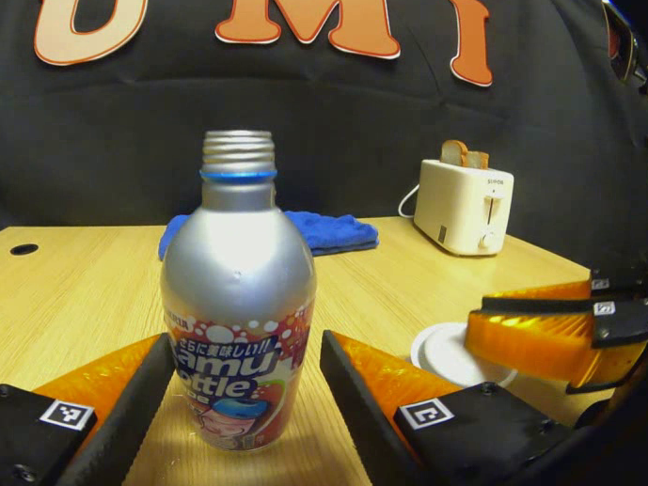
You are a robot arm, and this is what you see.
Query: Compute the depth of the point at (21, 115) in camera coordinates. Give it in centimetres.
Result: 28.9
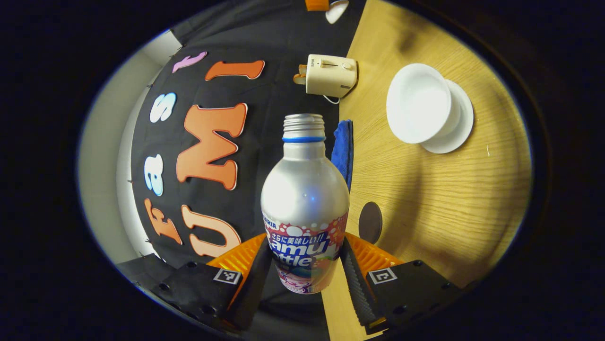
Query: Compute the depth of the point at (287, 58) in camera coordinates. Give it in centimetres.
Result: 47.7
